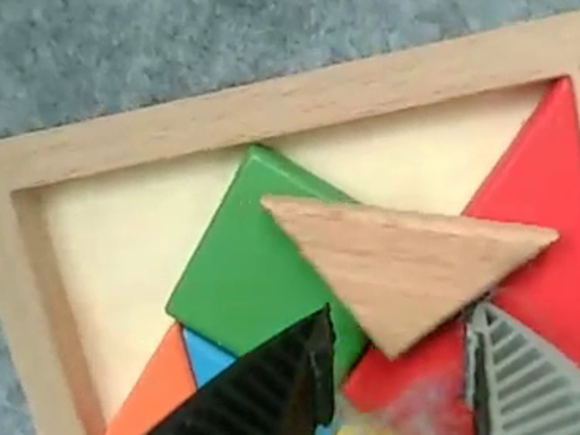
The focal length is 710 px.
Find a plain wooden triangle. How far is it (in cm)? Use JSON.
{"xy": [405, 261], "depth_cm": 11.5}
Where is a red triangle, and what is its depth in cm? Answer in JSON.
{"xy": [555, 258], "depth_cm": 12.3}
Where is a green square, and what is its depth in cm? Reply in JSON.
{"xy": [255, 266], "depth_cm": 12.7}
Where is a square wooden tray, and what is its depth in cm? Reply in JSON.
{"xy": [294, 100], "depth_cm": 12.2}
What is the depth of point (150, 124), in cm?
12.5
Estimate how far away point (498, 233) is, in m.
0.11
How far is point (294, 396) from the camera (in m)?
0.11
